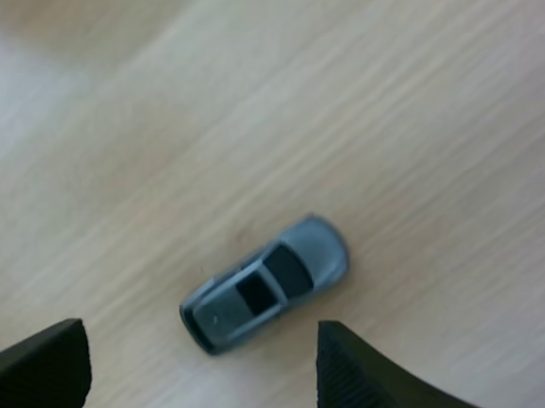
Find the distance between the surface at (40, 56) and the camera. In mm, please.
Looks like 182 mm.

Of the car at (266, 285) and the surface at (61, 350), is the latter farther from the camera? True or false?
false

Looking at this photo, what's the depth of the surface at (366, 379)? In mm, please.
Its depth is about 80 mm.

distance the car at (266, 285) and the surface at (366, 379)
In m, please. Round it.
The distance is about 0.07 m.

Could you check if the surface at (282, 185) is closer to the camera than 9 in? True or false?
true

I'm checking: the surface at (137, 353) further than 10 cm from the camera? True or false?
true

